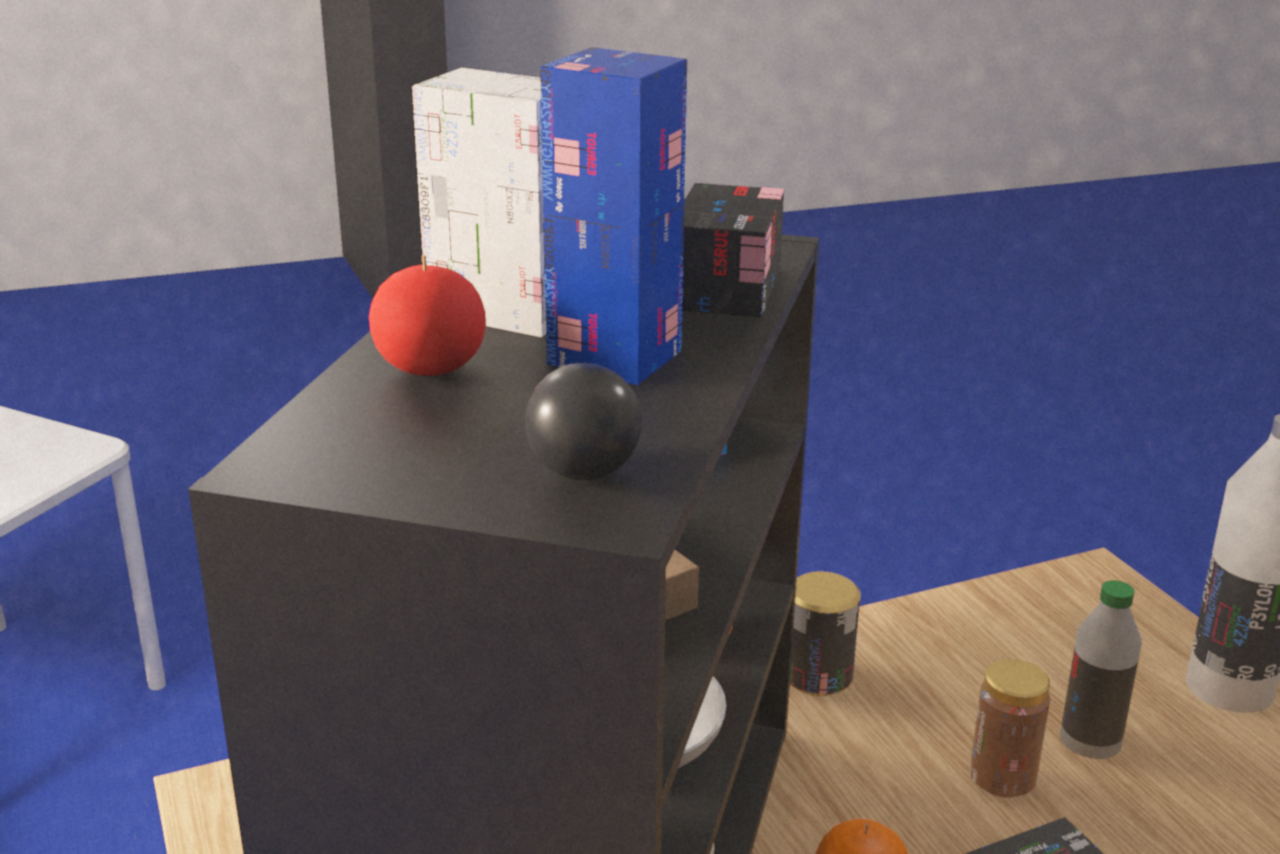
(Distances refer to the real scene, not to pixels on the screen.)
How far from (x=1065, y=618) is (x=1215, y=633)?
19.7cm

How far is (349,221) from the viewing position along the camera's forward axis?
13.907 ft

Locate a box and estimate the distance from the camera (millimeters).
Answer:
[485,189], 995 millimeters

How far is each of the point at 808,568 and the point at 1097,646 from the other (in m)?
1.490

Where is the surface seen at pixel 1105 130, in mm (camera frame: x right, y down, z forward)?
(1644, -1047, 5132)

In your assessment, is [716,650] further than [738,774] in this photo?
No

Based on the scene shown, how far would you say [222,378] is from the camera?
11.912ft

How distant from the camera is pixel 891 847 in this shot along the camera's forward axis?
1207mm

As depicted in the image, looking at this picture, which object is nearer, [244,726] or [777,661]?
[244,726]

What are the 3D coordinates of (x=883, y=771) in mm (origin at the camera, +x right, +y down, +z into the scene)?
(234, 332, 1398)

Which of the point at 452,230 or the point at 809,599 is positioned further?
the point at 809,599

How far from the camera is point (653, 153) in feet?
2.955

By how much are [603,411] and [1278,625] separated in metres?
0.937

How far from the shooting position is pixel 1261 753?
56.17 inches

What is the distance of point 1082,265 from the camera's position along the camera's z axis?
14.476 ft

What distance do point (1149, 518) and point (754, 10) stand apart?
221.7cm

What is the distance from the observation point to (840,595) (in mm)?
1474

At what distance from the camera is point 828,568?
2854 millimetres
